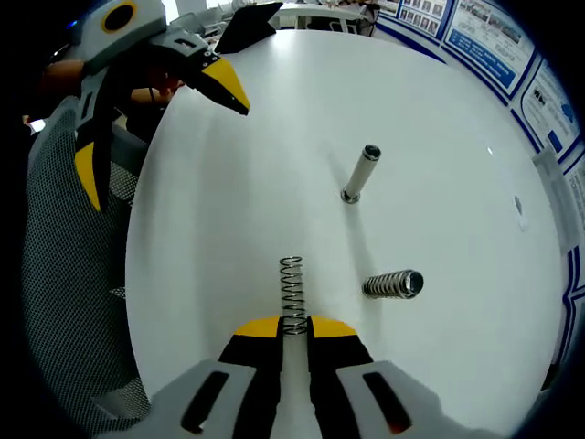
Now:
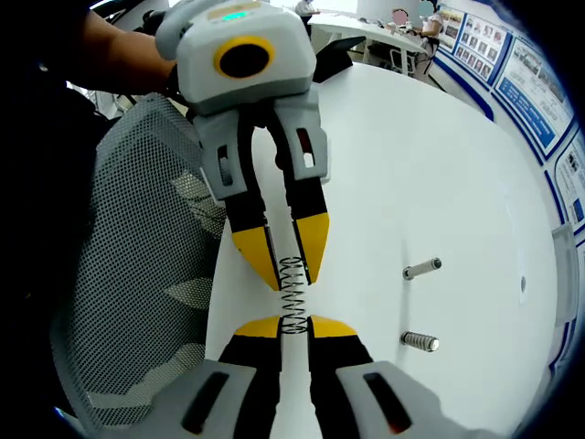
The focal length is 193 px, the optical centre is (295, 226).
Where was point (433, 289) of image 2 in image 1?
[398, 213]
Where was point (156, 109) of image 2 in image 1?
[69, 107]
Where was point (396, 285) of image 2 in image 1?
[336, 214]
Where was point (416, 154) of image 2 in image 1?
[343, 82]
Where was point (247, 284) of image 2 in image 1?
[152, 249]
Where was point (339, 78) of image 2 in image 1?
[261, 45]
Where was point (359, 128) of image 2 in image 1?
[274, 74]
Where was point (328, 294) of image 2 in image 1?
[238, 241]
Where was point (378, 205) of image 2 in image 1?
[295, 129]
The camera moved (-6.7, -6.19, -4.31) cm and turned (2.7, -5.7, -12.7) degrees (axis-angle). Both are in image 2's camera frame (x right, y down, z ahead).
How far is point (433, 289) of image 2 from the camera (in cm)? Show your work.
Same point in image 1: (398, 213)
Lens distortion: too large to triangulate
Depth by eye ≈ 18.9 cm
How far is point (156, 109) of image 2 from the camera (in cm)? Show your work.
Same point in image 1: (69, 107)
Lens distortion: too large to triangulate
Depth by eye ≈ 13.1 cm
